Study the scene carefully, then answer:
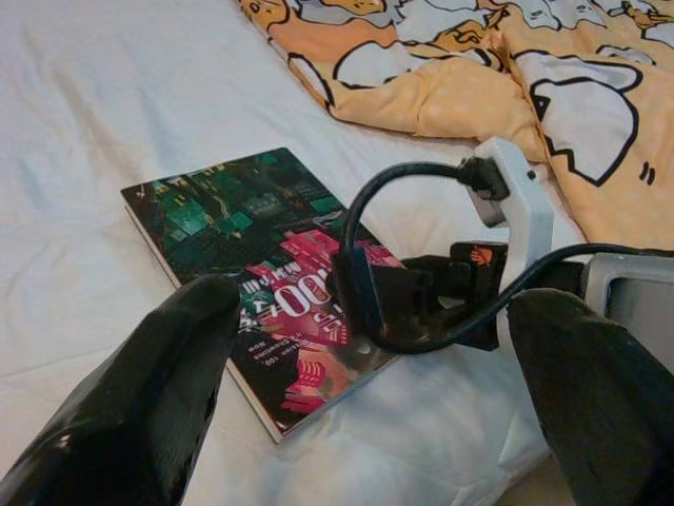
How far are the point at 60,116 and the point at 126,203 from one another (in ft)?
0.520

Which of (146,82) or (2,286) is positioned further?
(146,82)

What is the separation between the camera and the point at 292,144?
387 mm

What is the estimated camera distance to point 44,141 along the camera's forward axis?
356mm

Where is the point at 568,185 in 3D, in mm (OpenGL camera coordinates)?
(195, 60, -369)

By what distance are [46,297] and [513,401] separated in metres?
0.305

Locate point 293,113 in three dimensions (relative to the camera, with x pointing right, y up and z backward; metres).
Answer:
(-0.047, 0.138, -0.418)

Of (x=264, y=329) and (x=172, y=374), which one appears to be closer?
(x=172, y=374)

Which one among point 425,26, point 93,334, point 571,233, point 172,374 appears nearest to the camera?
point 172,374

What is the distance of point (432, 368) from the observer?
27.3 centimetres

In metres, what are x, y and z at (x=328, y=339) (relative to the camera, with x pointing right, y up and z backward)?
(-0.008, -0.051, -0.256)

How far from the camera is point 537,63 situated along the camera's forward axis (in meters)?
0.427

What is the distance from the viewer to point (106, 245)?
0.969ft

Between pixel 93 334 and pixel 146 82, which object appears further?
pixel 146 82

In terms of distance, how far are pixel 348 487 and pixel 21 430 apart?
0.171 metres

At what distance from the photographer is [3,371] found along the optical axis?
0.768 ft

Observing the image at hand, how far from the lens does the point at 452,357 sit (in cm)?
27.9

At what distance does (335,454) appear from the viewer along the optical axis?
0.238 metres

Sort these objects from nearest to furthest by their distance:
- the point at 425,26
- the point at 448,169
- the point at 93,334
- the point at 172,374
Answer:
the point at 172,374
the point at 448,169
the point at 93,334
the point at 425,26

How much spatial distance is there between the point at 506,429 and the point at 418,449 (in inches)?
2.67

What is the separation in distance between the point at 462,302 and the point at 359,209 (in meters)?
0.093

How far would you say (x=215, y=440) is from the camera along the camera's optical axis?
231mm

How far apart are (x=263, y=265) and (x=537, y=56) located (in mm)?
356
